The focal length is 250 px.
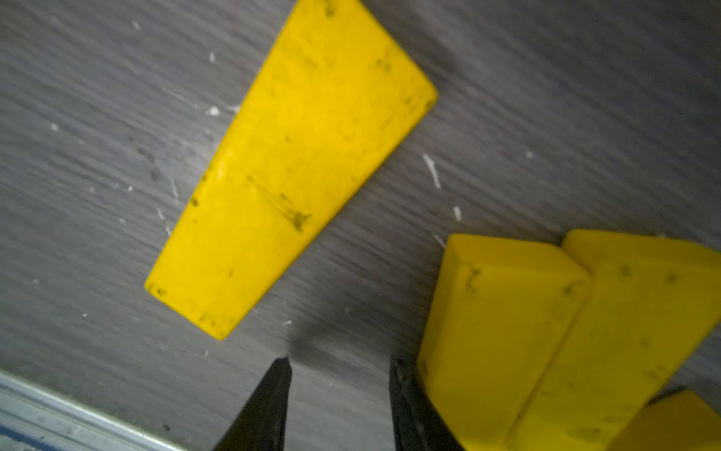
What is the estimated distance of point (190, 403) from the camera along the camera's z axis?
0.409ft

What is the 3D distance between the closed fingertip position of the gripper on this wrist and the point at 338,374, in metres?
0.009

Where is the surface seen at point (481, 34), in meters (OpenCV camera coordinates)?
(0.028, -0.038, 0.053)

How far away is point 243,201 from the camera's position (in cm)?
6.0

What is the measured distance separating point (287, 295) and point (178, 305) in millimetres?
32

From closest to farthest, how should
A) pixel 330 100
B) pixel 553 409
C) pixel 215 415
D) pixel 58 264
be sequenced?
pixel 330 100 → pixel 553 409 → pixel 58 264 → pixel 215 415

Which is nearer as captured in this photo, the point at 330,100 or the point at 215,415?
the point at 330,100

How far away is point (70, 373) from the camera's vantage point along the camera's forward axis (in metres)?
0.129

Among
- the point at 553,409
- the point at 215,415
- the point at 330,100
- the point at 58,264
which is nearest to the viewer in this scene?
the point at 330,100

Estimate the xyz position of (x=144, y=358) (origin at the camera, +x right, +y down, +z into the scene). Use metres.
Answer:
(-0.094, 0.056, 0.115)

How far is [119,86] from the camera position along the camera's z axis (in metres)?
0.067

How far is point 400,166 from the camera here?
2.60 inches

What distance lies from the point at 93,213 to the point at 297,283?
0.073 meters

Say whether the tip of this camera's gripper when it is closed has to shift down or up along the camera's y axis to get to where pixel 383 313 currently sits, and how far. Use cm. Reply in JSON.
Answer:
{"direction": "up", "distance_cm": 2.3}

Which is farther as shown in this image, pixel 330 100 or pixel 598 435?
pixel 598 435

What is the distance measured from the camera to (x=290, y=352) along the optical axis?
0.099 metres

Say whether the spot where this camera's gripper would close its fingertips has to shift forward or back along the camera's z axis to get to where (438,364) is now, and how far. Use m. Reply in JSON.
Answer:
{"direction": "back", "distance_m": 0.025}

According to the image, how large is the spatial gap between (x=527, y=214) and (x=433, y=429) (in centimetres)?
5.6

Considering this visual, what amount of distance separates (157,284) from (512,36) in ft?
0.351

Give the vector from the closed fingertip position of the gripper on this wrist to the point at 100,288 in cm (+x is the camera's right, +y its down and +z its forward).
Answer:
(-10.0, -2.8, 0.5)

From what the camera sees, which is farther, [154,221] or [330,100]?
[154,221]

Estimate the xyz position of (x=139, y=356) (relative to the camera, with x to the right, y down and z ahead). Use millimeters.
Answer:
(-96, 55, 115)

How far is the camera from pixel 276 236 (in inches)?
2.48

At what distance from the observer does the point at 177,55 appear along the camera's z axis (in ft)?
0.205

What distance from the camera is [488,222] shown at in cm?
6.9

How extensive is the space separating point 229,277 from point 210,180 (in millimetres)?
26
